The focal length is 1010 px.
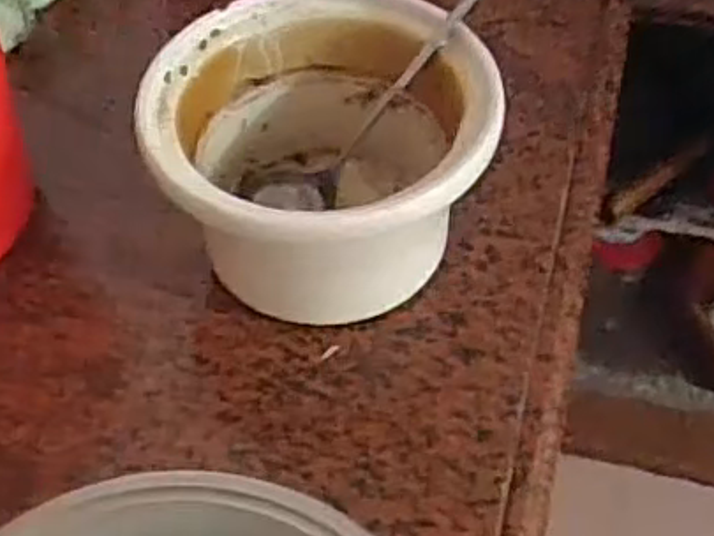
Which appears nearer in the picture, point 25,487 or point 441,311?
point 25,487

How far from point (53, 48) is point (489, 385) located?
49.2cm

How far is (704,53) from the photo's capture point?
114.4cm

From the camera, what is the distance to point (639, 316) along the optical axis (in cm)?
137.1

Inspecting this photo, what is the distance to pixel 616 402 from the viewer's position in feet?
4.455

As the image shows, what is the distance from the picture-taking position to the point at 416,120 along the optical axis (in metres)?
0.676

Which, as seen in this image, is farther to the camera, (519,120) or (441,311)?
(519,120)

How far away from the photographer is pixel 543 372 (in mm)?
603

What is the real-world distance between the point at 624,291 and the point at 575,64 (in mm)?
679

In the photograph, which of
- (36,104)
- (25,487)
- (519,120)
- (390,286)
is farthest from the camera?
(36,104)

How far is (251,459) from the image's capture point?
0.570 m

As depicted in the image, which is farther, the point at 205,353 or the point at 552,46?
the point at 552,46

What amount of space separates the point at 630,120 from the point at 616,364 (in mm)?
348

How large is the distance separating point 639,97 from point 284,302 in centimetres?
72.4

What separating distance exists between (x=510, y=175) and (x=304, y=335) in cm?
19.0

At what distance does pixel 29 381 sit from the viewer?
60.2 cm

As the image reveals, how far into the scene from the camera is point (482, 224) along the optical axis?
0.674m

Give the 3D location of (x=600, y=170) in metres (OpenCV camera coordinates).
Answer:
(0.167, -0.067, 0.706)

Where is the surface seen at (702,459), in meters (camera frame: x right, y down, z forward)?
(0.443, 0.246, 1.334)

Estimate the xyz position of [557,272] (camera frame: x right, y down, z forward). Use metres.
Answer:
(0.126, 0.003, 0.644)

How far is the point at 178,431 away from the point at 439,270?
0.194 m

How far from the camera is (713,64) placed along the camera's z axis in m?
1.140

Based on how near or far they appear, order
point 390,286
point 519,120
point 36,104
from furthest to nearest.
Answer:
point 36,104 > point 519,120 > point 390,286
